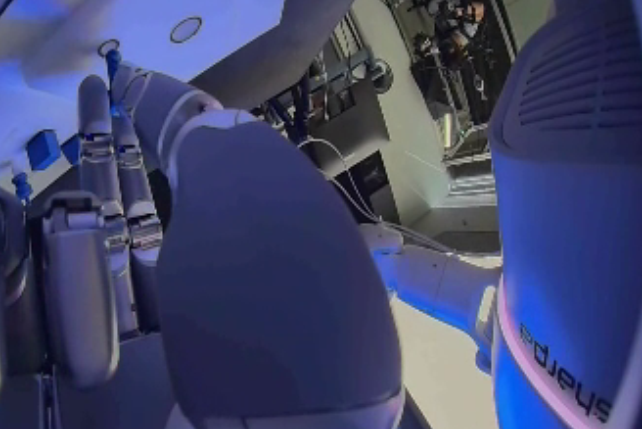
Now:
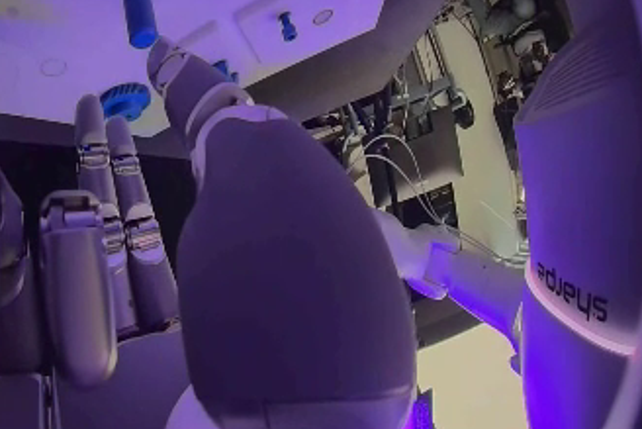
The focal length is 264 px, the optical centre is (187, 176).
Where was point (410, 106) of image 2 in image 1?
[329, 85]
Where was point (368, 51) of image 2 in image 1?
[277, 50]
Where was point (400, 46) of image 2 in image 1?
[316, 36]
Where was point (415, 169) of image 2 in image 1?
[343, 145]
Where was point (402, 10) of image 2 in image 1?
out of view
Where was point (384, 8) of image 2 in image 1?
out of view
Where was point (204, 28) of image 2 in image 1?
out of view
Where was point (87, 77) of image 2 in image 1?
out of view
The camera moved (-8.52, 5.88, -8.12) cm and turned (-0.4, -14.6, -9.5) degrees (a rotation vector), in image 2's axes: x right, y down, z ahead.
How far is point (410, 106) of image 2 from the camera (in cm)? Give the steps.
Same point in image 1: (329, 85)
Lens distortion: too large to triangulate
Depth by eye ≈ 122.0 cm
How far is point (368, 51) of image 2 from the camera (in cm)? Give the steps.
Same point in image 1: (277, 50)
Lens distortion: too large to triangulate
Depth by eye ≈ 36.3 cm
